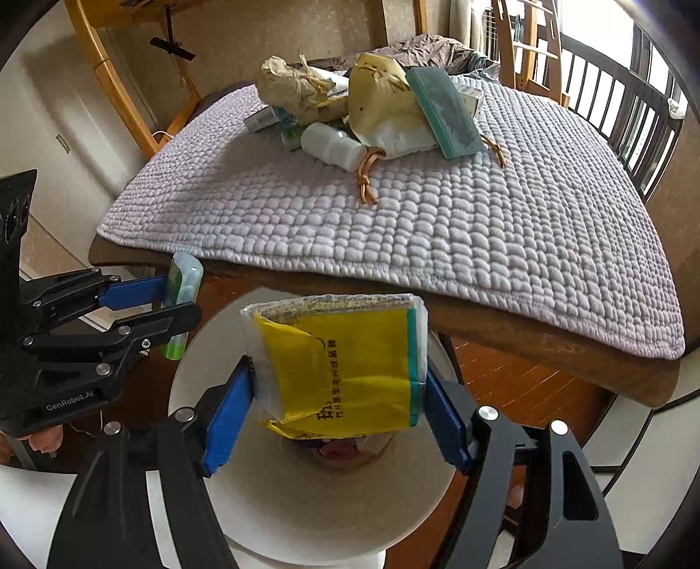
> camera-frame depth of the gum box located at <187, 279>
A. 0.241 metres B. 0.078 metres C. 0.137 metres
C
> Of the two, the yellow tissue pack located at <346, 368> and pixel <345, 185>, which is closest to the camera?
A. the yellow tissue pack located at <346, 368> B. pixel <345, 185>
A
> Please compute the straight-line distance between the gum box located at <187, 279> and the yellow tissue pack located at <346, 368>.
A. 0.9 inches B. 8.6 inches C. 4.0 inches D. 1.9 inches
C
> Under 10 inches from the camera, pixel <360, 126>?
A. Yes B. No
A
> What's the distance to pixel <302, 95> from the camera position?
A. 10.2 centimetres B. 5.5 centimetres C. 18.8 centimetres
C
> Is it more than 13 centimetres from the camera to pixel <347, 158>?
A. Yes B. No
A
